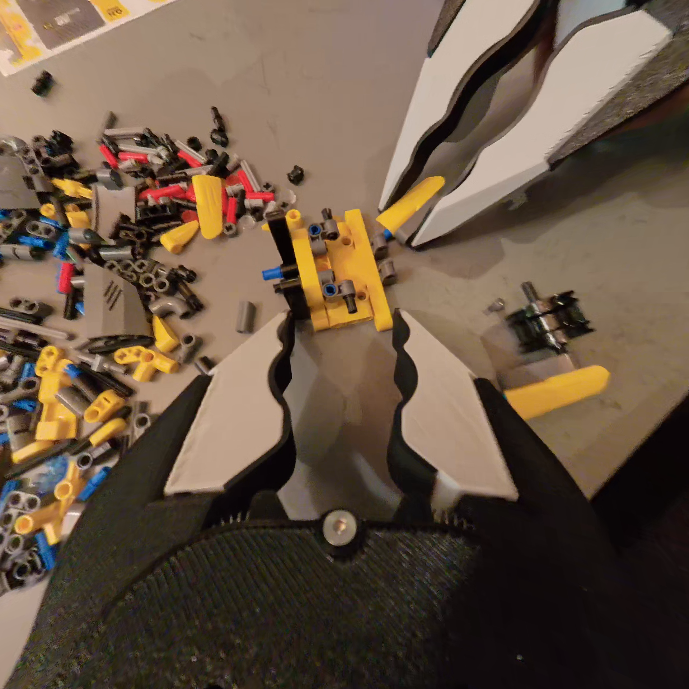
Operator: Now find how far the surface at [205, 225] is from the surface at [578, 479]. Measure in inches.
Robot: around 8.9 in
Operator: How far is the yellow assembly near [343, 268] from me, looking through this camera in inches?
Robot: around 6.0 in
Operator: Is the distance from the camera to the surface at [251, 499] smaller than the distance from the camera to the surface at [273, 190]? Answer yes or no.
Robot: yes
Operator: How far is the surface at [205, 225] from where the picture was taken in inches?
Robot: around 6.2 in
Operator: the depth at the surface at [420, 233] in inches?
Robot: around 6.0 in
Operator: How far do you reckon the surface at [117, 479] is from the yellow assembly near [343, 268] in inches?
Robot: around 4.9 in
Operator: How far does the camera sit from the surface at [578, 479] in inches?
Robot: around 5.4 in
